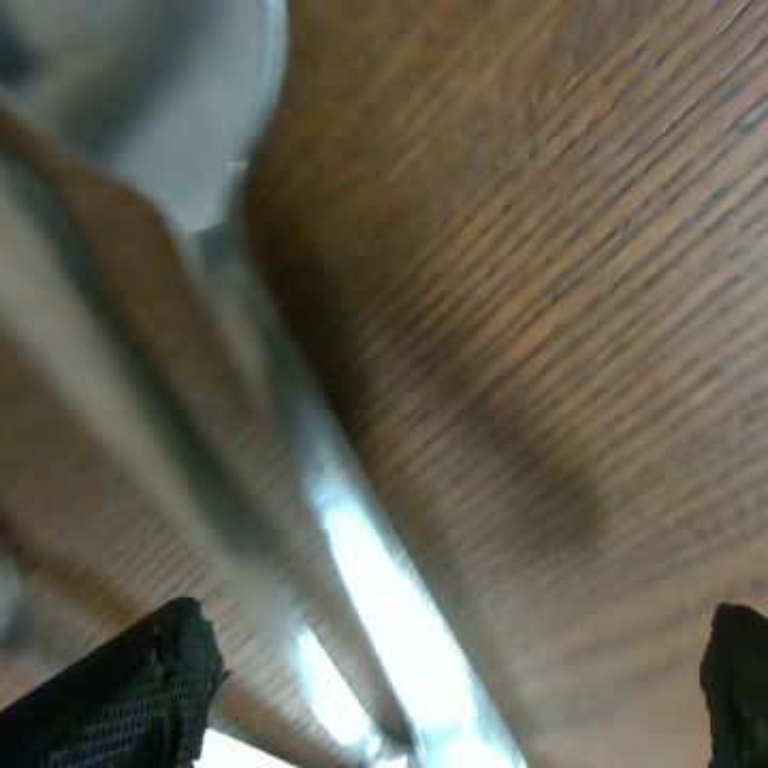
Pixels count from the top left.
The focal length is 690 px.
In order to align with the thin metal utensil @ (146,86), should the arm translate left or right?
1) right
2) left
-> 2)
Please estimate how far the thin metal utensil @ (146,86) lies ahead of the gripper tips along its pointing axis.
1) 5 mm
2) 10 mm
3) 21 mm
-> 3)
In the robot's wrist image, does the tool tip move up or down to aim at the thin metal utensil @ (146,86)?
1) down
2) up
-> 2)
